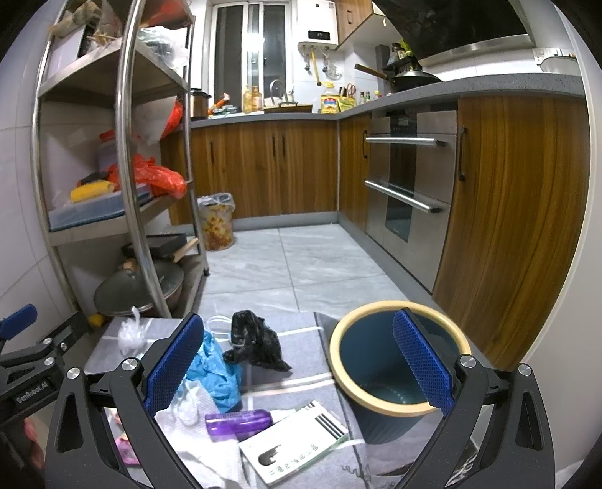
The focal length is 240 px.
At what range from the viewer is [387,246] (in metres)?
1.038

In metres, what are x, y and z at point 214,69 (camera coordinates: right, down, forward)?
(-0.824, -1.668, 1.685)

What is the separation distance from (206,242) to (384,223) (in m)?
1.002

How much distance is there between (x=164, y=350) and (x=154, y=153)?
1574 millimetres

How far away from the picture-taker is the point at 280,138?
143.1cm

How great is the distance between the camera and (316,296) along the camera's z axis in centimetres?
94.2

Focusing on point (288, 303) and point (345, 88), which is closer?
point (288, 303)

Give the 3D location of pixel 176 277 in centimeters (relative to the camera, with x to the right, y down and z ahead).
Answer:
(-38.3, 10.2, 64.9)

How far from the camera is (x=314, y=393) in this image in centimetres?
31.1

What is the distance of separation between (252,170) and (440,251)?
1.236 m

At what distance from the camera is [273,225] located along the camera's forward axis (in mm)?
1666

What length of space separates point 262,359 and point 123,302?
0.476m

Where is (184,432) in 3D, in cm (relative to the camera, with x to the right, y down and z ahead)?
(-15.8, 25.4, 21.4)

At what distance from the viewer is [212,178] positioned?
145.7cm

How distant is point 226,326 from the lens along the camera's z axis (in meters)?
0.456

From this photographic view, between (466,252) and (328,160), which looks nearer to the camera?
(466,252)

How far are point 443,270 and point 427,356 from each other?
27.87 inches

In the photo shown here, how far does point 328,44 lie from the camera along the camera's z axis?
1.546 metres

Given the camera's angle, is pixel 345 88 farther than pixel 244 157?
Yes

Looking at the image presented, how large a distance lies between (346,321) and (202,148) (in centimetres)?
142.0

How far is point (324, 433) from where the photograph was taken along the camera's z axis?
231 millimetres

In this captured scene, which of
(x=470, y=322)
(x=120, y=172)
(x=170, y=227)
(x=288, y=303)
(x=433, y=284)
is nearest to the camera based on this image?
(x=120, y=172)

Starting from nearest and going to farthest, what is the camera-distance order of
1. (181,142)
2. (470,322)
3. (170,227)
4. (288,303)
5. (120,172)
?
(120,172)
(470,322)
(288,303)
(181,142)
(170,227)
